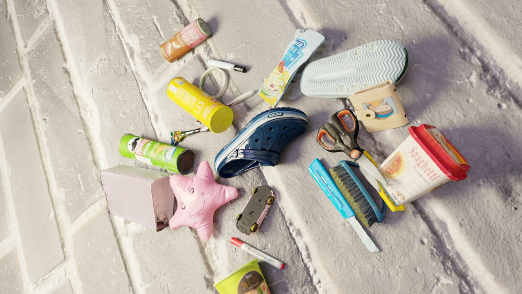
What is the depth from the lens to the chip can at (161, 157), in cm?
102.4
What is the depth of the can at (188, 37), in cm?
103.9
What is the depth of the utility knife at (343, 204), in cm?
77.3
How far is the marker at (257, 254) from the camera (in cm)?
85.6
